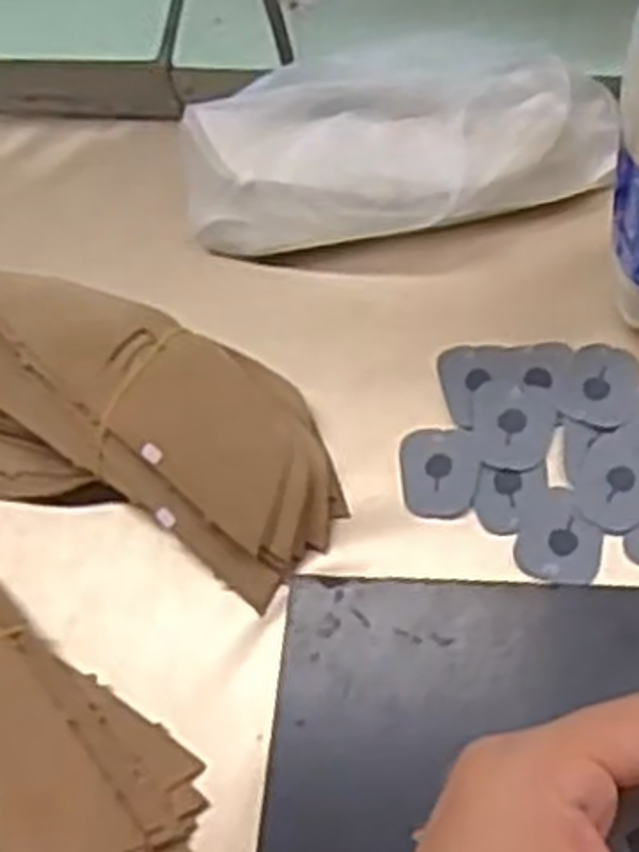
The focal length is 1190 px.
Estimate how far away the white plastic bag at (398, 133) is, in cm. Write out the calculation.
Opposite edges: (186, 172), (615, 100)
Physical size ≈ 19.1 cm
Size in the image = √((615 - 186)² + (172 - 100)²) = 435 px
Distance = focal length × physical size / size in the image = 1190 × 19.1 / 435 = 52.3 cm
